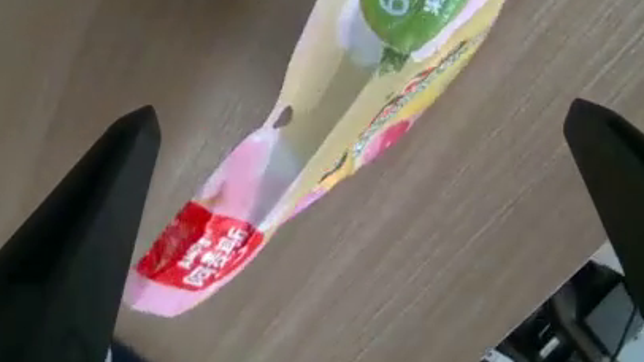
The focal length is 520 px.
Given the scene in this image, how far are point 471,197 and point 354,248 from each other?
85mm

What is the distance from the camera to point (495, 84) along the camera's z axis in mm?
297

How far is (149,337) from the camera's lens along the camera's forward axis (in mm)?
425

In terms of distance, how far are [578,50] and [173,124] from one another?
0.255m

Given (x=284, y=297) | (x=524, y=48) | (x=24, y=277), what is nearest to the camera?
(x=24, y=277)

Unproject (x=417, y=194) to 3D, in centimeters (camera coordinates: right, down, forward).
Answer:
(6.1, 0.8, 33.0)

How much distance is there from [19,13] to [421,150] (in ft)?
0.957

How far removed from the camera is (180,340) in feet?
1.371

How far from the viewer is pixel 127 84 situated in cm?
35.3

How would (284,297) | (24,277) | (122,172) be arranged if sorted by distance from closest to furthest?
(24,277) < (122,172) < (284,297)

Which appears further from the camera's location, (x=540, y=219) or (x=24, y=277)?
(x=540, y=219)

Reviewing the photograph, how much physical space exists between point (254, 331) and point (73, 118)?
0.205 m

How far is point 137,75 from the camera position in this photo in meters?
0.349

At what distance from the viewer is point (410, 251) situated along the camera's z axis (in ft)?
1.131

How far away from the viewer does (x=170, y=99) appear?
34.8 cm

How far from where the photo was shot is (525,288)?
0.334 metres

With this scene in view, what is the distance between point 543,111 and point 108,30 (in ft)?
0.924

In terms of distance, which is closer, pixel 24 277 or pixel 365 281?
pixel 24 277

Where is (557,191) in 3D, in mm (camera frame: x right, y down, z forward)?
(140, 6, 309)

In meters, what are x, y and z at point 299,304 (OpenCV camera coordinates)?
(-0.016, 0.087, 0.379)

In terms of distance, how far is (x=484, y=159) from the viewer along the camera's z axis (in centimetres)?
31.3

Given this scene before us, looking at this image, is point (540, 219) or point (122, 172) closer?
point (122, 172)

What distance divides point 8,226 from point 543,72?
412 millimetres
